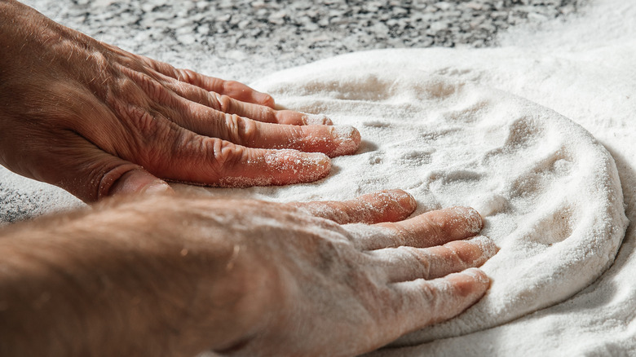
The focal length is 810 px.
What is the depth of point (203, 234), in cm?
28.8
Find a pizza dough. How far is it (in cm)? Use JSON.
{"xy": [469, 169], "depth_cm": 42.0}
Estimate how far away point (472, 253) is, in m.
0.369
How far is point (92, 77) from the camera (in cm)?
42.5
